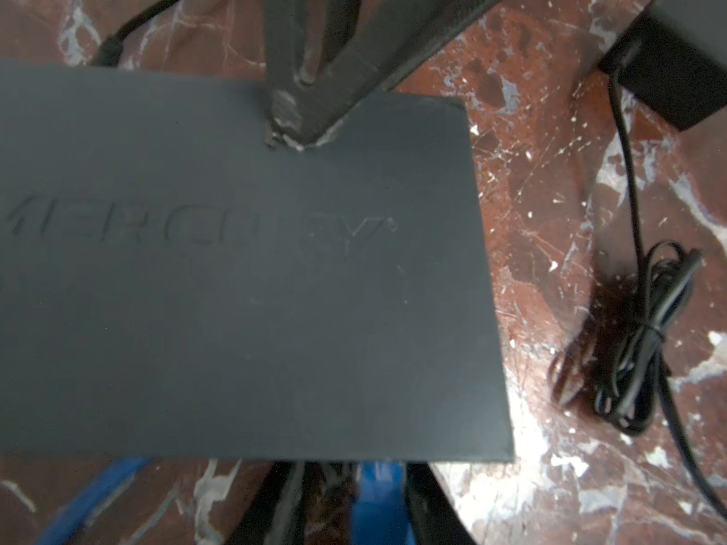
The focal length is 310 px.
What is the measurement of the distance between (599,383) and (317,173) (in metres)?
0.116

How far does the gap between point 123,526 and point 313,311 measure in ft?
0.277

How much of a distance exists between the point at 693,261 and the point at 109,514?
0.654 feet

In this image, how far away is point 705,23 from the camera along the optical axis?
12.6cm

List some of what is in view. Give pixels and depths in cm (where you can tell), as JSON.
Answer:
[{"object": "bundled cord", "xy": [639, 330]}, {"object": "switch", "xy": [199, 259], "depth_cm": 8.1}, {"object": "blue cable", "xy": [376, 500]}]

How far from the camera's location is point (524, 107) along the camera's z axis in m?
0.140

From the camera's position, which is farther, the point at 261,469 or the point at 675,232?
the point at 675,232

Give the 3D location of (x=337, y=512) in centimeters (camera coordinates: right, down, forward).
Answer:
(-0.8, 6.9, 9.5)

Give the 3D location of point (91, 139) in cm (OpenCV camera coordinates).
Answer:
(-8.5, -3.9, 9.1)

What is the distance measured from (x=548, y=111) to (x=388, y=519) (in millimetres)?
160

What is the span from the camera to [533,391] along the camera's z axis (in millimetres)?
111

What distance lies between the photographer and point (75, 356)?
7.3cm

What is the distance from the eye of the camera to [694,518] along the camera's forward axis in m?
0.108

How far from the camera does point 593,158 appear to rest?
0.138 m

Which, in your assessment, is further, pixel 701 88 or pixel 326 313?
pixel 701 88

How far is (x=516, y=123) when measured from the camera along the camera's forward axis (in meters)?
0.138

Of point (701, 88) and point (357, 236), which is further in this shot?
point (701, 88)

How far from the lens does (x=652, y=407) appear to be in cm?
9.9
